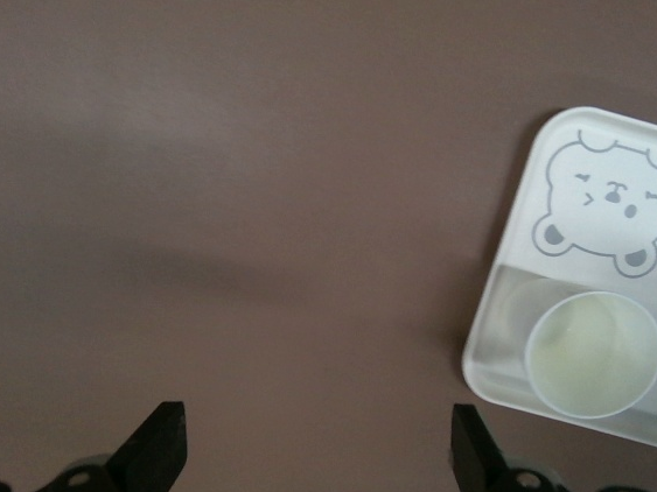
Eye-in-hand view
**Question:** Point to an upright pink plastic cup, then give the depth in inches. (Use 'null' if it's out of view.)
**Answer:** null

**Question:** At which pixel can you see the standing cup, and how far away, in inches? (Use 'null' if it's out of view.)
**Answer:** (594, 356), 12.6 inches

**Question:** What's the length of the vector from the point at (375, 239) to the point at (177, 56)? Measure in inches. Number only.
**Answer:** 7.6

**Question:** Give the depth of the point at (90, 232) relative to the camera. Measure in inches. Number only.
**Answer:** 13.9

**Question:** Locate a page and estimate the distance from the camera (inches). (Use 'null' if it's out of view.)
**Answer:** null

